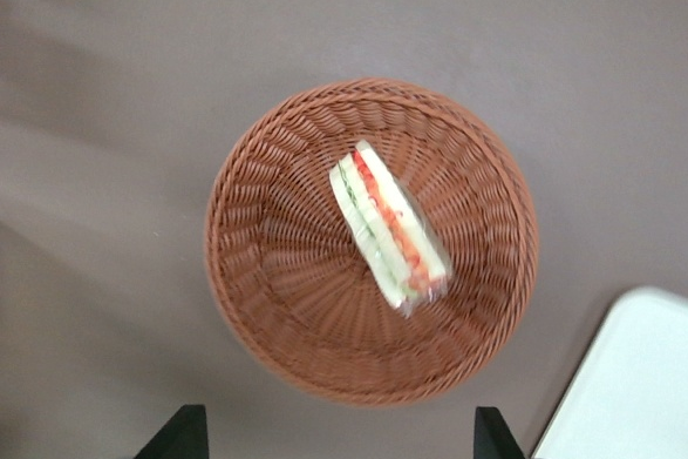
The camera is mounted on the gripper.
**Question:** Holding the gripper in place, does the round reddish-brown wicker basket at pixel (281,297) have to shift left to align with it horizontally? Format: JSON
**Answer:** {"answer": false}

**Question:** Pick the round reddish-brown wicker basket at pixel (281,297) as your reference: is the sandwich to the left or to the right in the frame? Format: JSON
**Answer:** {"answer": "right"}

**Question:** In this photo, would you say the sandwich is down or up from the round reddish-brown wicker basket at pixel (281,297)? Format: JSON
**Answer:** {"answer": "up"}

